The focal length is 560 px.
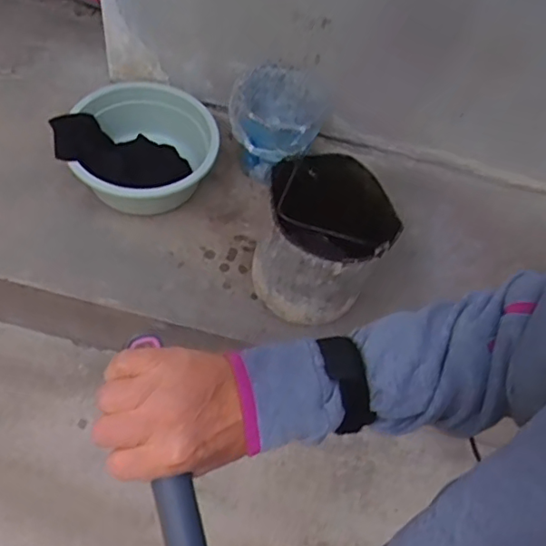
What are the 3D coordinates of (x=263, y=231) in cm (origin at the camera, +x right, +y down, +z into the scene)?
(-2.4, -10.5, 141.6)

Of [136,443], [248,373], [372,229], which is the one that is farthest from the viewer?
[372,229]

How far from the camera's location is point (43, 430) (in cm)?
135.0

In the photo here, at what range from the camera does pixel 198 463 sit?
1.140ft

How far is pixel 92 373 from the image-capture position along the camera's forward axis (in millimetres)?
1367

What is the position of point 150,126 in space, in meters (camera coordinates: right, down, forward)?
(-0.333, -0.397, 1.511)

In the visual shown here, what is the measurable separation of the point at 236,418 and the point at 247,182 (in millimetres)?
1229

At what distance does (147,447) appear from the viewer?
34.6cm

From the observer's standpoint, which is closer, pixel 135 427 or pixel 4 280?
pixel 135 427

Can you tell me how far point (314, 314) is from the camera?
4.079 ft

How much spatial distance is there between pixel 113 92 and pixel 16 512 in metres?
1.059

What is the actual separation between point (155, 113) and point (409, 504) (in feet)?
3.881

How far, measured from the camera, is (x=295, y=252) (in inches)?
42.07

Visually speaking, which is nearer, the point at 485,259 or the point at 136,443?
the point at 136,443

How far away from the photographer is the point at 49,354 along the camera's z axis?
1467 mm

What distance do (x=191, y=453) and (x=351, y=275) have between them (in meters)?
0.796

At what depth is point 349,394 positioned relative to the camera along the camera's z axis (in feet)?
1.234

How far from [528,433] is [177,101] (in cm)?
135.7

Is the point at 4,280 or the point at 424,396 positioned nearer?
the point at 424,396

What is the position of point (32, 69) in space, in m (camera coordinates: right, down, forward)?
(-0.692, -0.585, 1.602)

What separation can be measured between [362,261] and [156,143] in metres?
0.758

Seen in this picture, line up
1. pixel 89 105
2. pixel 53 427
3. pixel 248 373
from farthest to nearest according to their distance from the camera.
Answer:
pixel 89 105 > pixel 53 427 > pixel 248 373

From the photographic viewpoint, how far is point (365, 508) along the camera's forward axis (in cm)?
133.0
